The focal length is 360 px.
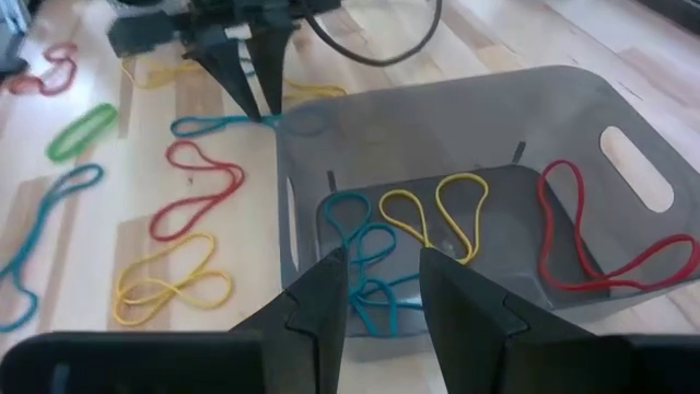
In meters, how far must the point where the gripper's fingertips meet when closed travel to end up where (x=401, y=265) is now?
0.128

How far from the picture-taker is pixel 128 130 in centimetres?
33.3

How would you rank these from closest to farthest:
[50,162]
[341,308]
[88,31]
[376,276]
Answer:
[341,308]
[376,276]
[50,162]
[88,31]

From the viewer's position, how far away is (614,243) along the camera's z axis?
0.212m

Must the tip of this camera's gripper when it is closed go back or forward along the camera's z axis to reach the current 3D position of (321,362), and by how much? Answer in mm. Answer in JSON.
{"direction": "back", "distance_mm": 46}

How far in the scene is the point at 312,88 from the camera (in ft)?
1.163

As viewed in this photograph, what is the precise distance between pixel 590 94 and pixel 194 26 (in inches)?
10.78

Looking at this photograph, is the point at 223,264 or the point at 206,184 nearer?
the point at 223,264

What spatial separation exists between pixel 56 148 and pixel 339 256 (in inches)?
14.03

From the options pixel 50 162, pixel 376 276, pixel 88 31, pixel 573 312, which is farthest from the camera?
pixel 88 31

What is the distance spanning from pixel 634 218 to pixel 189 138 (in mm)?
337

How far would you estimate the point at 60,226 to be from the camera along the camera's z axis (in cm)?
27.2

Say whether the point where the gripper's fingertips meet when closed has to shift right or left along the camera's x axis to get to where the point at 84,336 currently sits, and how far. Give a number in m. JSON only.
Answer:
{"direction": "left", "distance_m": 0.038}

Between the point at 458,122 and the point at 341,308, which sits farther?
the point at 458,122

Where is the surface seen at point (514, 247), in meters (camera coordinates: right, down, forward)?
(0.108, 0.032, 0.235)

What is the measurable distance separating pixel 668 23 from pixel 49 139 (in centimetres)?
64.9

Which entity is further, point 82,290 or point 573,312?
point 82,290

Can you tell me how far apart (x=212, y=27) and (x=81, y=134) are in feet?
0.584

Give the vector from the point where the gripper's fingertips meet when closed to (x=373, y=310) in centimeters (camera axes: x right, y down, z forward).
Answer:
(0.3, 4.9, 10.7)

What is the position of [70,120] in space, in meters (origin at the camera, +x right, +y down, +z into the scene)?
(-0.277, -0.078, 0.347)

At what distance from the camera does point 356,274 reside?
0.231 metres

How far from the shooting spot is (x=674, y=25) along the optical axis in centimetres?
38.2

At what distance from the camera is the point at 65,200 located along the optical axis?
0.939 ft

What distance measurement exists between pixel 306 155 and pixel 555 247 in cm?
17.5

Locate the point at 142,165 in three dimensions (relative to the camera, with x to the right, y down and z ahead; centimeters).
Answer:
(-18.0, -2.9, 30.5)

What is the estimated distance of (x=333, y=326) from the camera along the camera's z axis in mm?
75

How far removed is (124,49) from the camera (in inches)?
9.29
